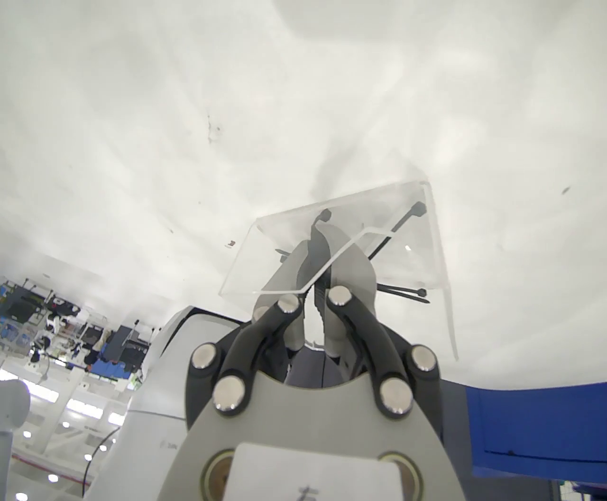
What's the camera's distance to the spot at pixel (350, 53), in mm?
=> 63
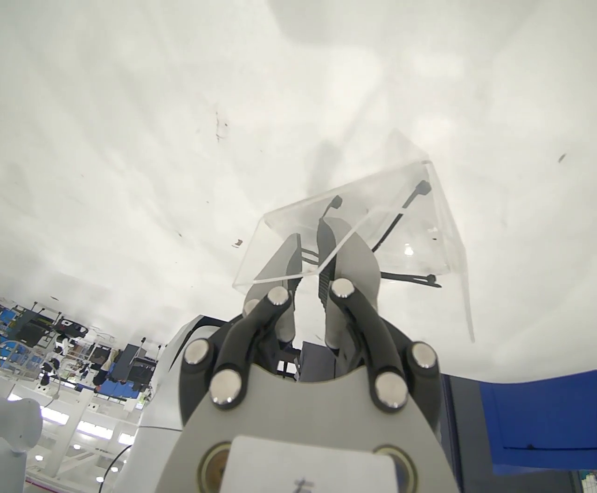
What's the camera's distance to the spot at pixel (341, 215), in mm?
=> 116
